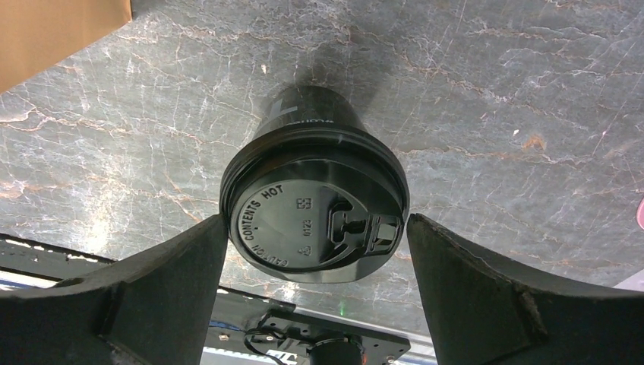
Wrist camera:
1. Give me the fingertip distance to the takeout coffee. [cm] Roughly is fine. Number only.
2
